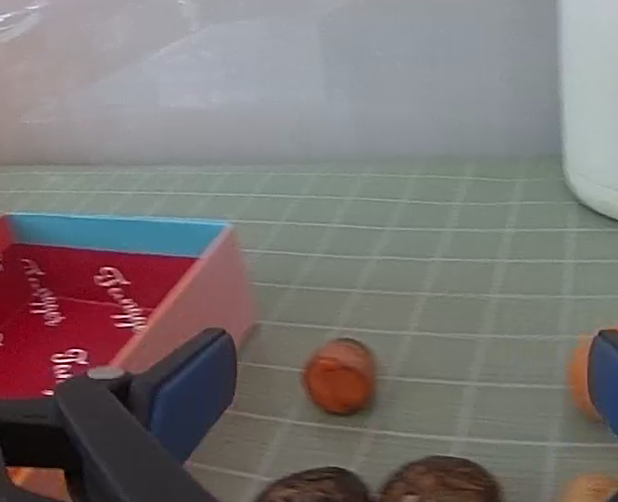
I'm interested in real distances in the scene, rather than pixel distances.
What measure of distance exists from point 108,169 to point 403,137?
26.4 centimetres

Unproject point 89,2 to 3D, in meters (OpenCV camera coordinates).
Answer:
(-0.208, -0.221, 0.586)

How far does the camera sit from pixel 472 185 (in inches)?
17.81

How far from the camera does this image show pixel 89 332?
1.231 feet

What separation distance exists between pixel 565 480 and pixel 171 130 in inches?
18.91

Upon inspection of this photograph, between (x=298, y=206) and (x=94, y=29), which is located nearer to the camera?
(x=298, y=206)

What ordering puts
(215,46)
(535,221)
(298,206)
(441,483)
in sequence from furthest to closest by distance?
1. (215,46)
2. (298,206)
3. (535,221)
4. (441,483)

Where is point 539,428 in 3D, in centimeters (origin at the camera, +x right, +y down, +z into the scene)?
(8.9, 7.2, 25.8)

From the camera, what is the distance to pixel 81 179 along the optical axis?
589mm

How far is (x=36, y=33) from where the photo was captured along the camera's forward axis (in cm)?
62.6

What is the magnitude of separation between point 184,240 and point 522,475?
200mm

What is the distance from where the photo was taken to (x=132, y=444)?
0.079 m

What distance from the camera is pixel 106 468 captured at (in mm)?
73

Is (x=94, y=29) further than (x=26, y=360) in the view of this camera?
Yes

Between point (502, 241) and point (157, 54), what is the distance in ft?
1.168

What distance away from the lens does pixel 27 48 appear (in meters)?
0.640

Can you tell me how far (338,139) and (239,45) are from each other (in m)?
0.113

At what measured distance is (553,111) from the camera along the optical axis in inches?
18.67

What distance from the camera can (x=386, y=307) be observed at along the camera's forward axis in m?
0.354

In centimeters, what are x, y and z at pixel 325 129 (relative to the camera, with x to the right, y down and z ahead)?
(1.3, -9.8, 55.4)

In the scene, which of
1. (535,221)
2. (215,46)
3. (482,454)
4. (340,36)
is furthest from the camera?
(215,46)

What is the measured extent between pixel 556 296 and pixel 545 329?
1.10 inches

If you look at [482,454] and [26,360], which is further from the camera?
[26,360]
